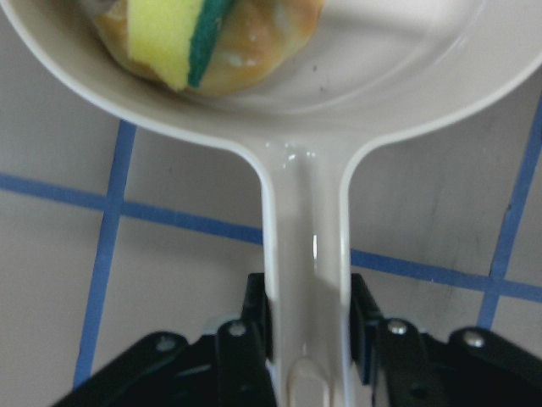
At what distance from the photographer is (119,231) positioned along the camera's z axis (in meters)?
0.237

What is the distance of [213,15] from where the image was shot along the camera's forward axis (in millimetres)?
151

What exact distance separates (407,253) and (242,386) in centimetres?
17.8

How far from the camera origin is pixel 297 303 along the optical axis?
144 millimetres

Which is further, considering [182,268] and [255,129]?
[182,268]

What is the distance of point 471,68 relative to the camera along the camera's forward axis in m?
0.166

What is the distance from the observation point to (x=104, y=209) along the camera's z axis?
236mm

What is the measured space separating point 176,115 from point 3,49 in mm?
144

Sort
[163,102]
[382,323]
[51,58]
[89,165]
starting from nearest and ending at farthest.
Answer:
[382,323] < [51,58] < [163,102] < [89,165]

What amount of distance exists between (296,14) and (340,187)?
0.277 feet

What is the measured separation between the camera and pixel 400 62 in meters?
0.190

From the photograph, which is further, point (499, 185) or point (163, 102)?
point (499, 185)

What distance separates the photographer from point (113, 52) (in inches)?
6.54

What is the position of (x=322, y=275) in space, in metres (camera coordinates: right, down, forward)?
(0.016, 0.026, 0.144)

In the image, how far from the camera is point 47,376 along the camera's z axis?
24.5 centimetres

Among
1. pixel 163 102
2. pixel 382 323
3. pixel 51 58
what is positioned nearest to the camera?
pixel 382 323

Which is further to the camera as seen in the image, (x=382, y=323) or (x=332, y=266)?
(x=332, y=266)

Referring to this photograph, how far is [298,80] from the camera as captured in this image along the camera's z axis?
0.192m

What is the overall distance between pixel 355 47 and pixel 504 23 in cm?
6.3

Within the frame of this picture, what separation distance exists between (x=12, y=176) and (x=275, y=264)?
0.605ft

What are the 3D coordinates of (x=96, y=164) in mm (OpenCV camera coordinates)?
(-107, -23, 233)

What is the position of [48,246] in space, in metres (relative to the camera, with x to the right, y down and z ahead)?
(-0.137, 0.026, 0.237)

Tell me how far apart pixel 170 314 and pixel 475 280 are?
0.190m
